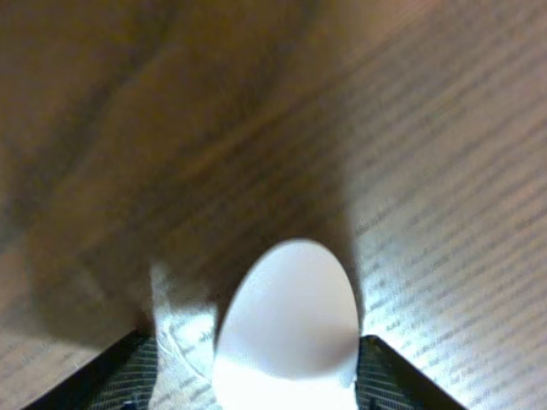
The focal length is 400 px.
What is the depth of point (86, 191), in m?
0.083
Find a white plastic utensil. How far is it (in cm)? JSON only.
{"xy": [285, 360], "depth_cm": 9.3}
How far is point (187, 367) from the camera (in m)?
0.101
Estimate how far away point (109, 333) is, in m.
0.096
